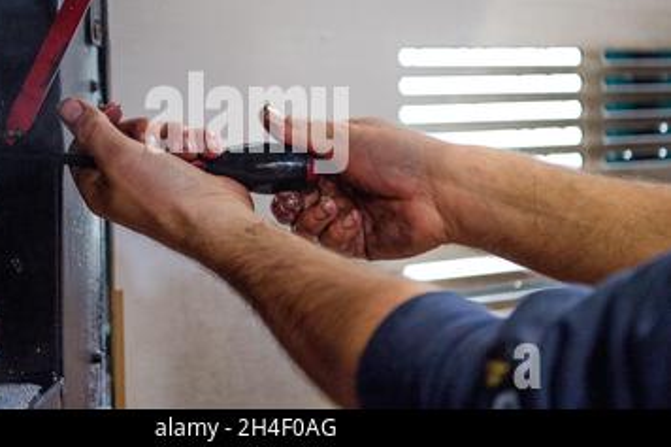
Query: Distance of the spot at pixel (134, 210) from the lens?
A: 80.7 centimeters B: 37.2 centimeters
Result: A
Query: More than 59 centimeters between the camera and the ventilation grille near (496, 97)?
A: Yes B: No
Result: A
Query: Is it the spot at pixel (176, 63) or the spot at pixel (413, 214) that's farther from the camera?
A: the spot at pixel (176, 63) B: the spot at pixel (413, 214)
Result: A
Query: What's the z-distance of the spot at pixel (492, 204) from the camera?
A: 259.5 centimeters B: 90.0 centimeters C: 152.9 centimeters
Result: B
